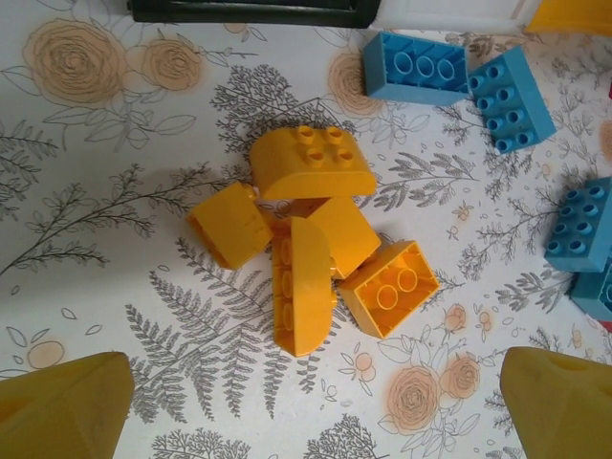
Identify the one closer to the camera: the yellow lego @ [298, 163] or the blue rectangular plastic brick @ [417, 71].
yellow lego
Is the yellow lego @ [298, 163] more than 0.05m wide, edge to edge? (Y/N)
N
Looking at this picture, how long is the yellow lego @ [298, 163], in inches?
2.3
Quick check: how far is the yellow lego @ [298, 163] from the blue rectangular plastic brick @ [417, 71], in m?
0.100
